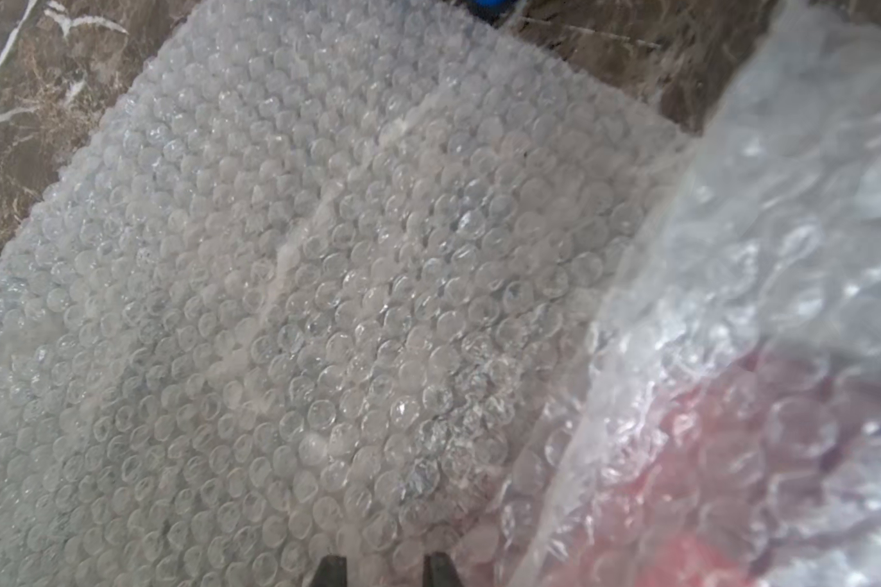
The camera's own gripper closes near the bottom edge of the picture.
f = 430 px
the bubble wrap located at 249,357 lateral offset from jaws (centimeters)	left by 5.0
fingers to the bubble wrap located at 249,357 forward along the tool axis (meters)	0.078
